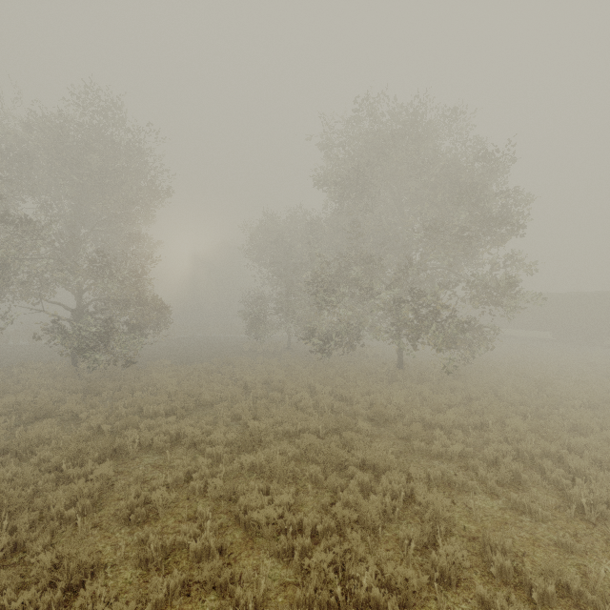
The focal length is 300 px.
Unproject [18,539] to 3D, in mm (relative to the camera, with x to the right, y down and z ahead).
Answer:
(-5202, 4267, 5539)

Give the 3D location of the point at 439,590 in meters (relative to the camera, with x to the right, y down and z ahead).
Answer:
(2.09, 4.43, 4.73)

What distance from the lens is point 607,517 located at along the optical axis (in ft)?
20.9

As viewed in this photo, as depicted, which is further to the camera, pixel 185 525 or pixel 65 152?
pixel 65 152

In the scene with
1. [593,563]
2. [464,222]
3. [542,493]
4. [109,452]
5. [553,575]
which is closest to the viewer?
[553,575]

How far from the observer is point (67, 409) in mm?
12031

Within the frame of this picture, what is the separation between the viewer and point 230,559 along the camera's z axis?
539 centimetres

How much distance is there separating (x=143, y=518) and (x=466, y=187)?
18.2 metres

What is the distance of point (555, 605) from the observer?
4.54 m

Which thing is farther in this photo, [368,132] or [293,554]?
[368,132]

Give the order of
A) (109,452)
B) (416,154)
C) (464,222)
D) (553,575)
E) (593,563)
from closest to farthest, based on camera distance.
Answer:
(553,575) → (593,563) → (109,452) → (464,222) → (416,154)

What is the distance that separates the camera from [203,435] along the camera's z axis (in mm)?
9680

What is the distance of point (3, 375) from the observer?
17578mm

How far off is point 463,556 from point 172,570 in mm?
5014

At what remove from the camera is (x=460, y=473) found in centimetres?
752

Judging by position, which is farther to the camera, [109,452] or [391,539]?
[109,452]

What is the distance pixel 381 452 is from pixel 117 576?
626 cm

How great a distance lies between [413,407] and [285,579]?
903 centimetres

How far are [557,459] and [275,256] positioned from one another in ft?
76.4

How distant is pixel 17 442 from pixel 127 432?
288 cm

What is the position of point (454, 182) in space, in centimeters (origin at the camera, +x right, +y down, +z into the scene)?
(791, -649, 1617)

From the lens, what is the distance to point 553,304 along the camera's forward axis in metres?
29.9

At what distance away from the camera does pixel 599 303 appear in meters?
27.0
